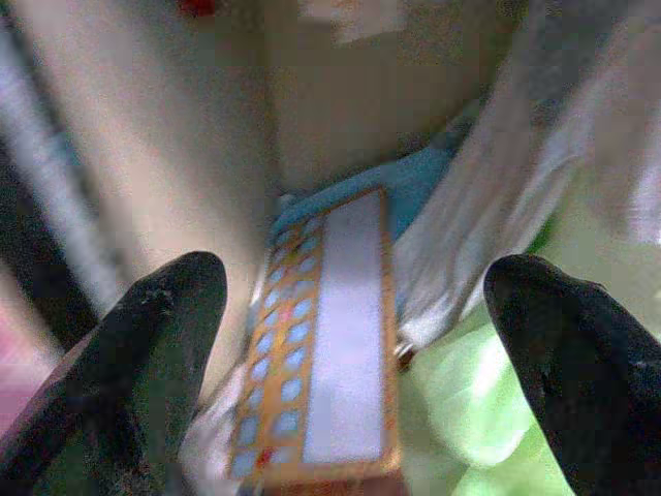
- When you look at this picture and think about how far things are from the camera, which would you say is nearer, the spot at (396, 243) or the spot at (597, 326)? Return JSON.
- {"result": "spot at (597, 326)"}
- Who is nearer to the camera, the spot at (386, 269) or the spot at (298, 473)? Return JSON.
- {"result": "spot at (298, 473)"}
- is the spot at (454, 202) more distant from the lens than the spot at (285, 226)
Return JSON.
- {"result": false}
